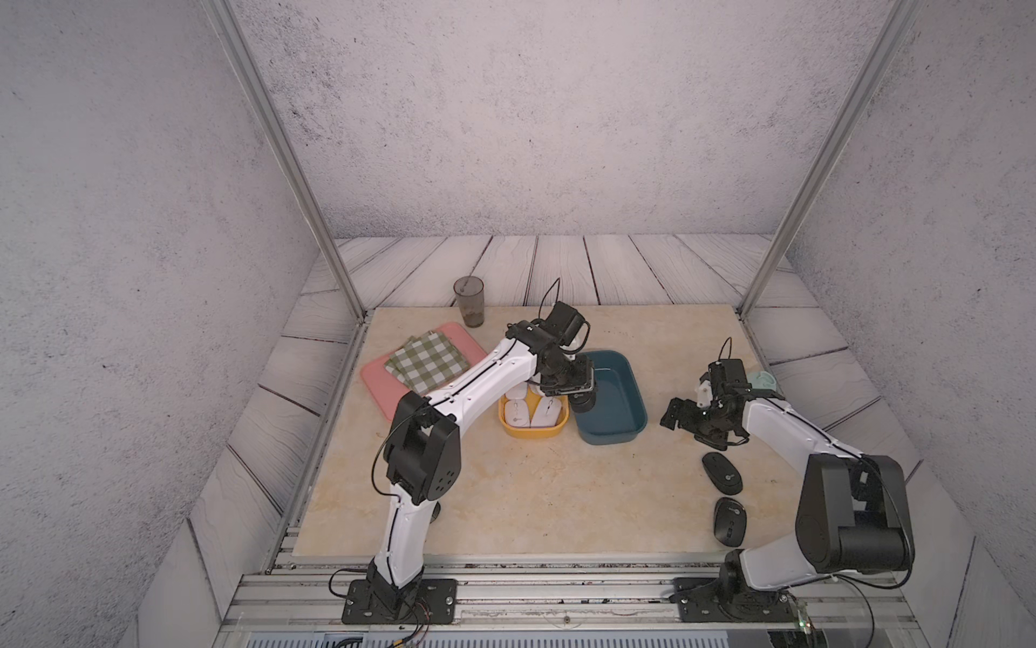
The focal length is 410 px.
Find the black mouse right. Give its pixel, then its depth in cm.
(729, 515), 82.4 cm
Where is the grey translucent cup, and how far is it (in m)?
(470, 290), 1.180 m
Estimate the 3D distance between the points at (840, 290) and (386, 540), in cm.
102.4
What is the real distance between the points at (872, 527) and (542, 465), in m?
0.594
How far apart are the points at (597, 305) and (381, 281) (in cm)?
65.2
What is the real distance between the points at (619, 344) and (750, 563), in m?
0.641
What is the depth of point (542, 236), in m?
1.088
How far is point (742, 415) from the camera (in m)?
0.654
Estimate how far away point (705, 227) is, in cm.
106.7
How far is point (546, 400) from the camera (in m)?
1.010
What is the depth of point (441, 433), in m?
0.501
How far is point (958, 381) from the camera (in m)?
0.647
